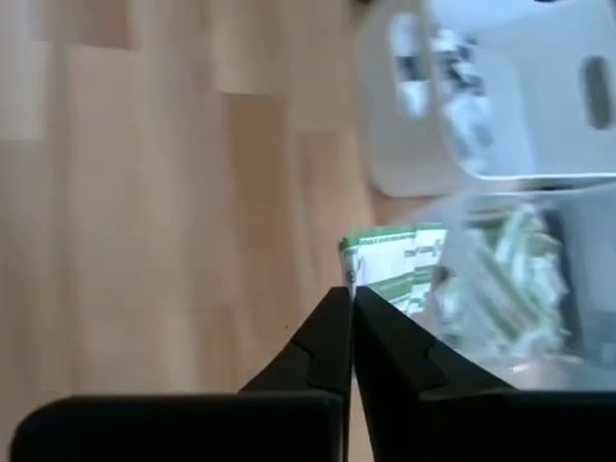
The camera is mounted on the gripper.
the spot at (529, 286)/the spot at (153, 232) farther from lens: spot at (529, 286)
nearer to lens (the spot at (366, 21) / the spot at (226, 128)): spot at (226, 128)
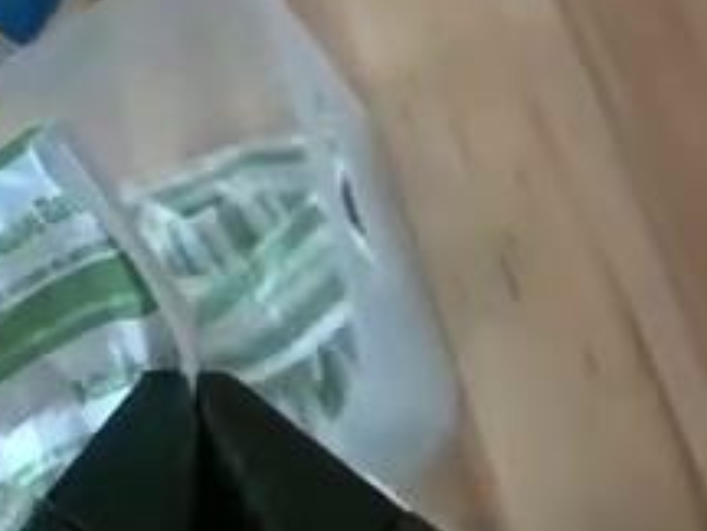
the spot at (558, 254)/the spot at (247, 480) farther from lens: spot at (558, 254)
nearer to lens (the spot at (220, 509) / the spot at (600, 113)): spot at (220, 509)
